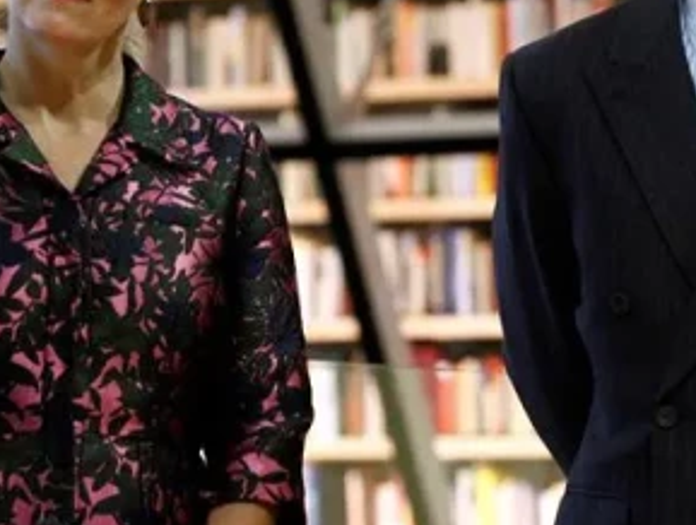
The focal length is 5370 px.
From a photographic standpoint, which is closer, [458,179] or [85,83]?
[85,83]

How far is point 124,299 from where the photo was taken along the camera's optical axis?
4695 millimetres

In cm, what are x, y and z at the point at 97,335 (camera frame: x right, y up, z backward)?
(-22, -6, -467)

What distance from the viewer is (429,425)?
585cm

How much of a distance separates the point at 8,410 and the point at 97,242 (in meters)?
0.18

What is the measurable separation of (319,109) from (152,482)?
10170mm

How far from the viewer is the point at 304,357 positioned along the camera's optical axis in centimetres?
488

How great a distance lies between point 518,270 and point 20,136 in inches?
20.0

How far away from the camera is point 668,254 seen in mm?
4724

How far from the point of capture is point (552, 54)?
5.00m

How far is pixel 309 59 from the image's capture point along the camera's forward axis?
14.9 m

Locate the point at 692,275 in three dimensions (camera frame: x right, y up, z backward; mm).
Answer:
(302, -12, -4703)

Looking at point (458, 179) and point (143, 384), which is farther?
point (458, 179)

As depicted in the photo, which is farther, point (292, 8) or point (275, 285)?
point (292, 8)

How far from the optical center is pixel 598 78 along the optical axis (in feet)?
16.1

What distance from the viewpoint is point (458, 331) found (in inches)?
648

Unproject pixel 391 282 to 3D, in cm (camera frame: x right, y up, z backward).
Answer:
(13, -6, -1609)

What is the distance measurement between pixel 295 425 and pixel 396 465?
103 cm

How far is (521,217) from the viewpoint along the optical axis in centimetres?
496

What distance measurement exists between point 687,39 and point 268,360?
50 centimetres

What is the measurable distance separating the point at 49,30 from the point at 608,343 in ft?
1.86
